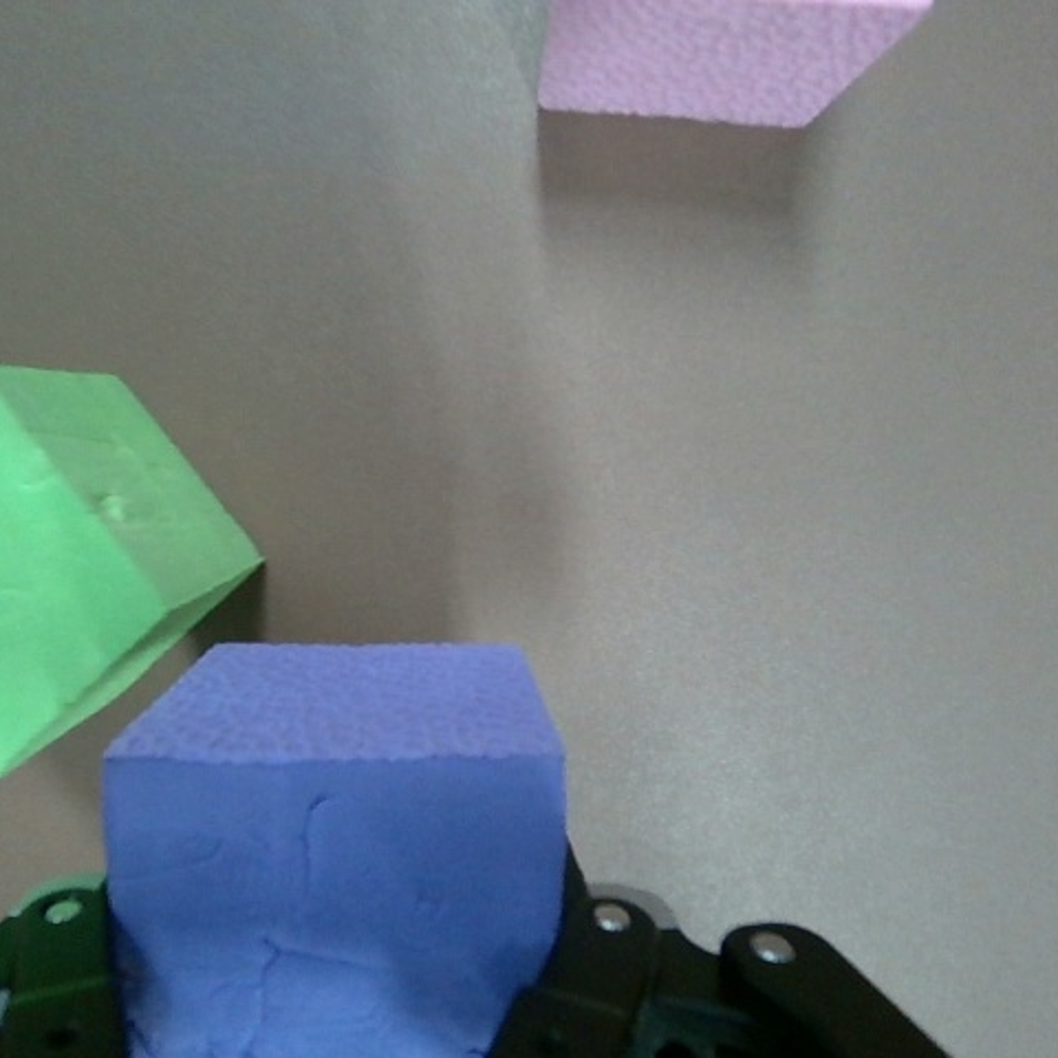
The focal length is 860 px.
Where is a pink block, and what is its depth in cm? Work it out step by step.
Position in the image: (713, 60)
Edge pixels: (543, 63), (871, 63)
Apparent size = 871 - 543 = 328 px
Physical size: about 6.0 cm
Distance = focal length * physical size / apparent size = 860 * 6.0 / 328 = 15.7 cm
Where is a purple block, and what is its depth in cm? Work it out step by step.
Position in the image: (336, 816)
Edge pixels: (109, 851), (565, 851)
Apparent size = 565 - 109 = 456 px
Physical size: about 5.8 cm
Distance = focal length * physical size / apparent size = 860 * 5.8 / 456 = 10.9 cm
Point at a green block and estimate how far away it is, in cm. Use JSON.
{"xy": [34, 541], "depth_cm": 15.8}
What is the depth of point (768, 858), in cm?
21.3
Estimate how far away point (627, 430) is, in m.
0.202
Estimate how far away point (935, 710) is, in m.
0.203
